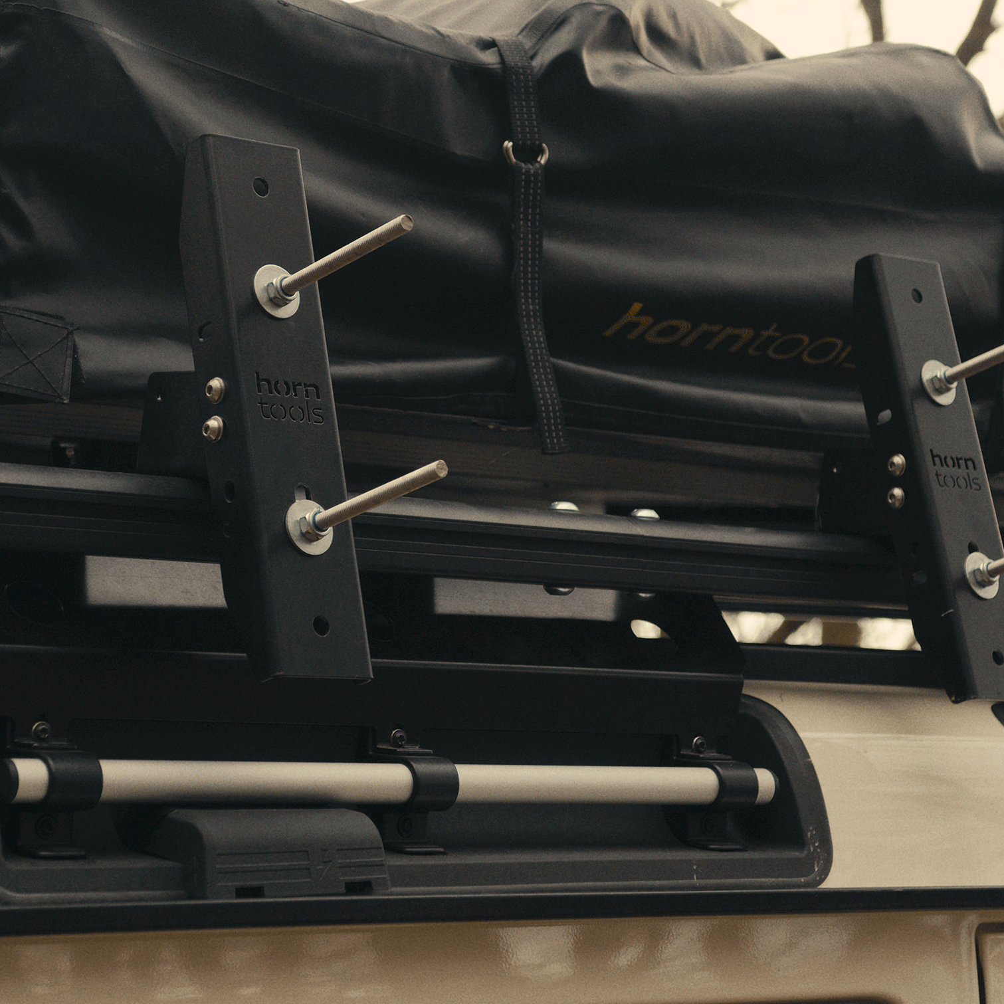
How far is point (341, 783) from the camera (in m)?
1.864
